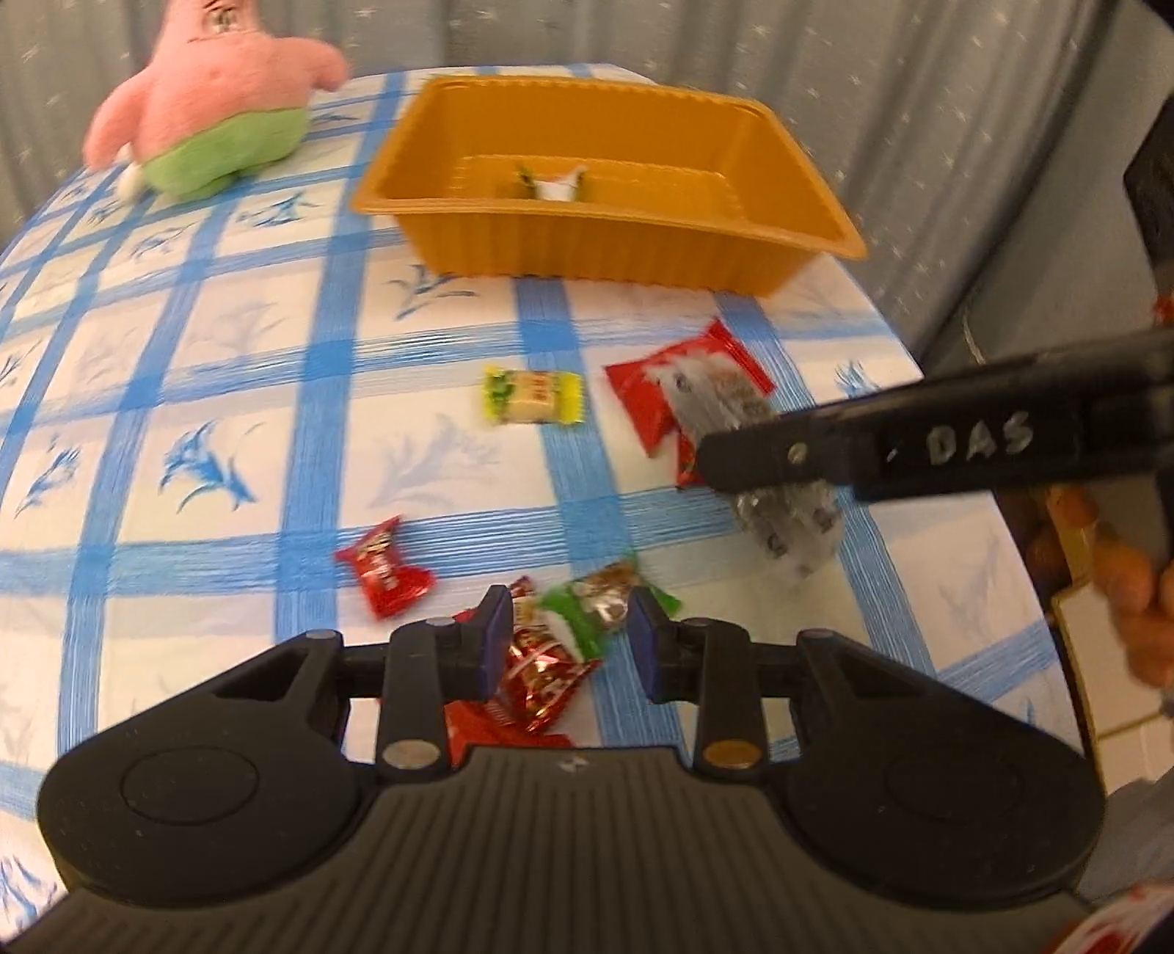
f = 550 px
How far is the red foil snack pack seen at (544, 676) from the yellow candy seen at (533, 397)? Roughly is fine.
About 0.12 m.
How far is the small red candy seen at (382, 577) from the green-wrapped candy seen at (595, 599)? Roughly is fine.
About 0.08 m.
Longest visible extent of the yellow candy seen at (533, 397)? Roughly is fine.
About 0.05 m.
